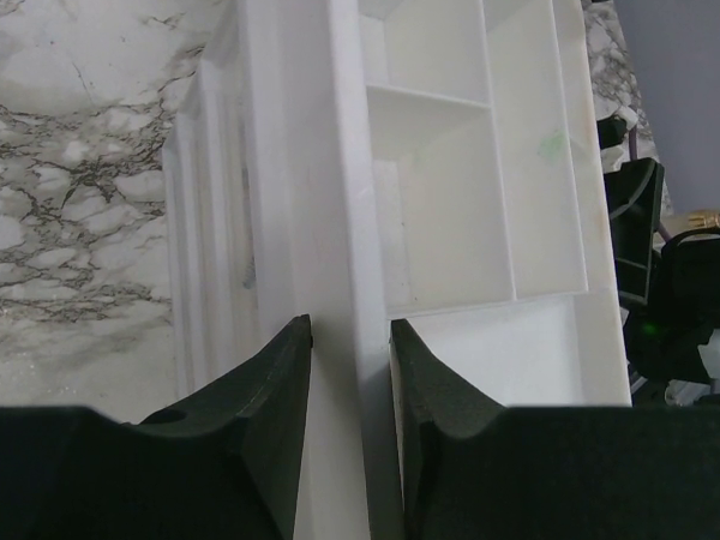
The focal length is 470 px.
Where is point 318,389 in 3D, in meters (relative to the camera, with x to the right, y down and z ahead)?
(-0.013, 0.036, 0.143)

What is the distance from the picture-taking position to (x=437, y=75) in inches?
9.33

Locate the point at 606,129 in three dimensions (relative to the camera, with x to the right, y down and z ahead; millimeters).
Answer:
(192, -110, 357)

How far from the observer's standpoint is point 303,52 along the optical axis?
0.15 meters

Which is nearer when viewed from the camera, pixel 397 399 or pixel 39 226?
pixel 397 399

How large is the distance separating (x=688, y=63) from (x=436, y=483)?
0.82 meters

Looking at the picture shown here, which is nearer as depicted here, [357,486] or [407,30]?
[357,486]

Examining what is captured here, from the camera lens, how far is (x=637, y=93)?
701 millimetres

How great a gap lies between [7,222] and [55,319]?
2.60 inches

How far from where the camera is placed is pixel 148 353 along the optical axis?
325 mm

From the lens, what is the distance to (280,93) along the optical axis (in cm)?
16.2

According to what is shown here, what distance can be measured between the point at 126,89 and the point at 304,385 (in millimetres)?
301

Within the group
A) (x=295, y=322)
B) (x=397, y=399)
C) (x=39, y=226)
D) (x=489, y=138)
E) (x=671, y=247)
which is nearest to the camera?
(x=397, y=399)

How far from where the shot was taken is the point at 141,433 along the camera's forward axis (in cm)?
4.1

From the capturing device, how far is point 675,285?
1.156 ft

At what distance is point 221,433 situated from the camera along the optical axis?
0.201 feet

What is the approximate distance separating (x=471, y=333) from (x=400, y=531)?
114 millimetres

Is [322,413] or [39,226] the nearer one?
[322,413]

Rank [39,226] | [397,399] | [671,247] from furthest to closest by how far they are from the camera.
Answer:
[671,247] > [39,226] > [397,399]

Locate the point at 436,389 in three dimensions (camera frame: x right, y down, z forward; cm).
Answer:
(1.4, 2.2, 8.8)

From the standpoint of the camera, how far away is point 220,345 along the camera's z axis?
0.24 m

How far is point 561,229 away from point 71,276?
0.975ft

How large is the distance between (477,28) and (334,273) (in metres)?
0.16
